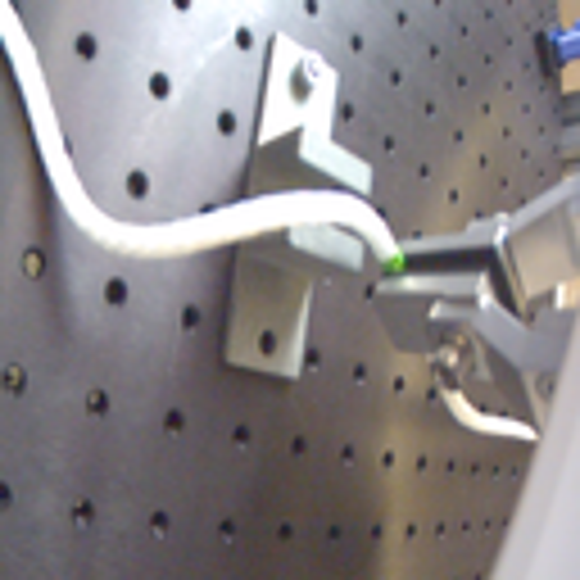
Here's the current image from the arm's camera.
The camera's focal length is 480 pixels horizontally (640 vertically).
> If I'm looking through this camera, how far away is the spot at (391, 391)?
0.199 meters
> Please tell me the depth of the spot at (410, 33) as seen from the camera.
0.208 meters
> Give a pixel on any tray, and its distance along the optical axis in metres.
I can't see the tray here.
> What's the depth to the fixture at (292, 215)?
0.107 meters
